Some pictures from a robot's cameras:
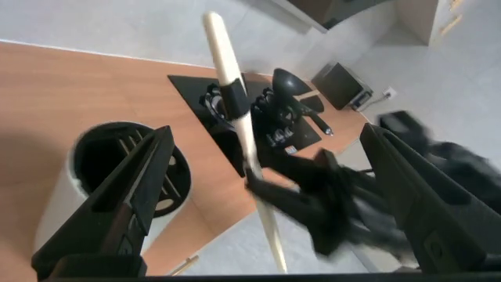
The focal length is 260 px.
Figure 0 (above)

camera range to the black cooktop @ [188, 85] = 0.861m
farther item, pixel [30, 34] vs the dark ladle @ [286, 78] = The dark ladle @ [286, 78]
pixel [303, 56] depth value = 1.375m
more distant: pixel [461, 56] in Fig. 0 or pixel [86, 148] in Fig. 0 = Pixel [461, 56] in Fig. 0
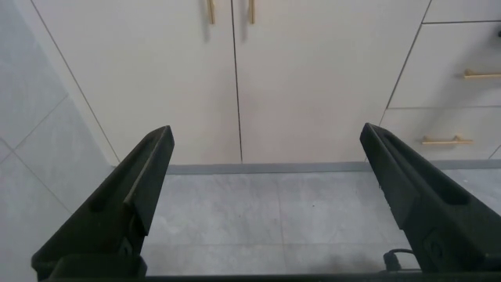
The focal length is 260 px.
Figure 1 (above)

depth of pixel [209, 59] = 0.590m
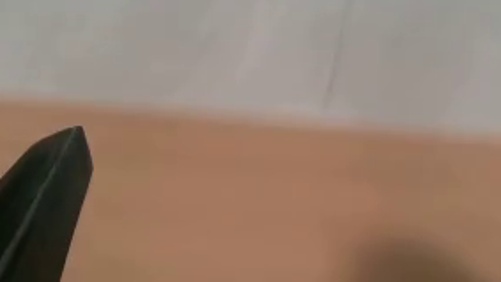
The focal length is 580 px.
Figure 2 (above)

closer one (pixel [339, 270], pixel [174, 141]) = Pixel [339, 270]
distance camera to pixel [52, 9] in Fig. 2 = 0.783m
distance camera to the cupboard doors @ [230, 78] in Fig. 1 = 0.627m
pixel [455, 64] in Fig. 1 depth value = 0.610m
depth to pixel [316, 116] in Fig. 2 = 0.874m
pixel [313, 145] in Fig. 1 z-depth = 0.792m
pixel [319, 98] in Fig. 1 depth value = 0.669m
